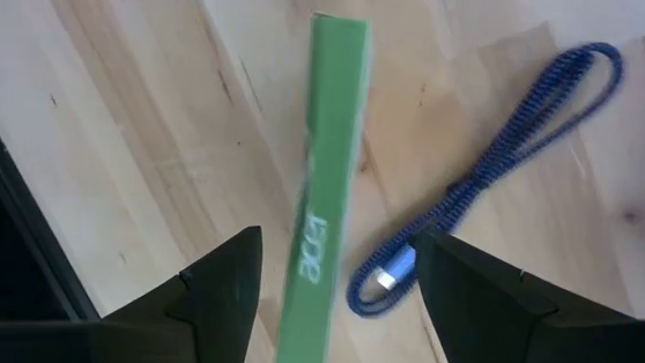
real distance point x=62, y=273 to point x=291, y=343 ... 18.0 cm
estimated depth of point x=62, y=273 ... 21.4 cm
estimated 3D distance, point x=308, y=342 to point x=395, y=250 ... 9.0 cm
farther of point x=291, y=343 and point x=256, y=10 ... Point x=256, y=10
point x=481, y=309 observed depth ... 7.6 cm
